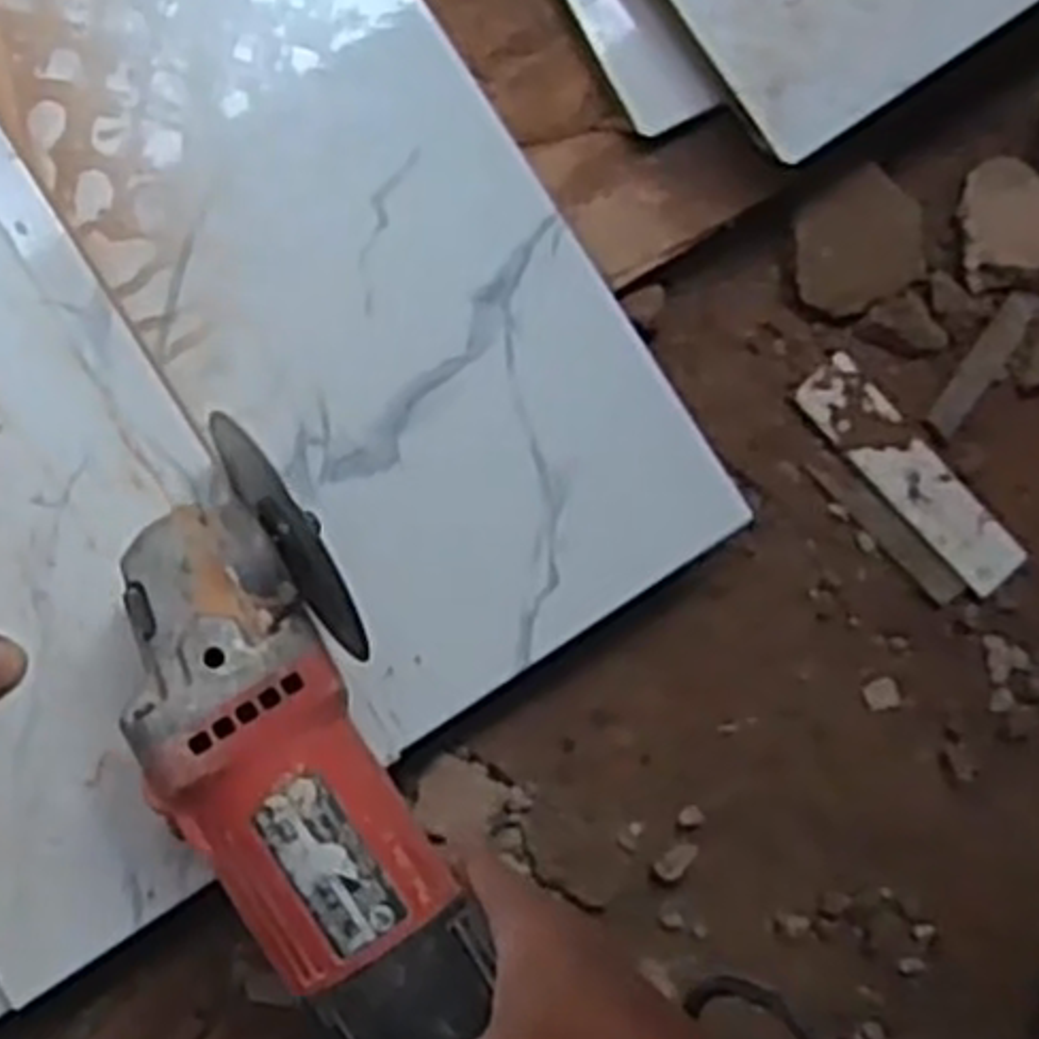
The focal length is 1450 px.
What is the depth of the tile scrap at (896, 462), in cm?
57.7
